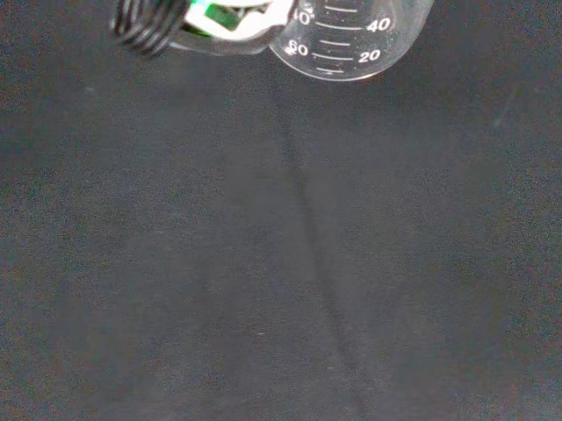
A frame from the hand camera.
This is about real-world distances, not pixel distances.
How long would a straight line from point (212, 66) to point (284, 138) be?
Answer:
Approx. 0.053 m
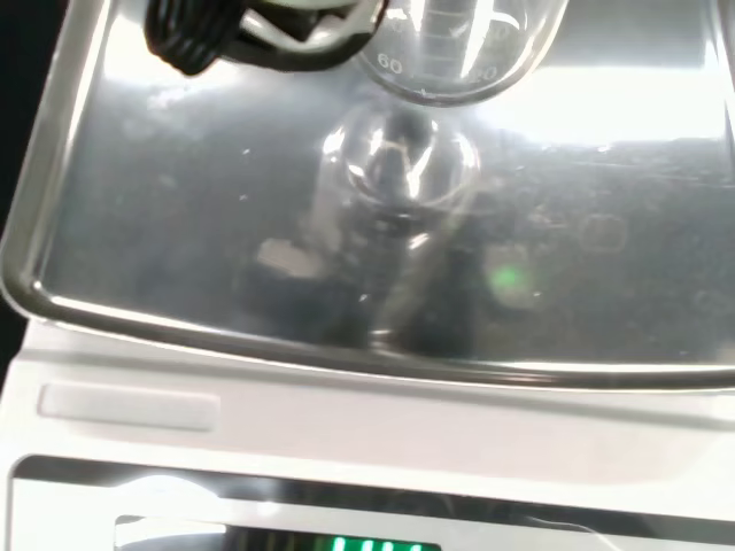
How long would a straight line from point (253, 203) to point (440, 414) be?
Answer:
Approx. 0.071 m
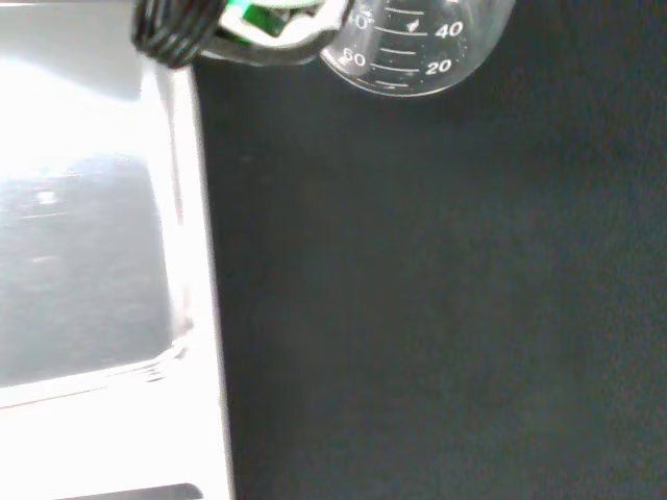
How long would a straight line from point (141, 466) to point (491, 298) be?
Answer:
Approx. 0.171 m
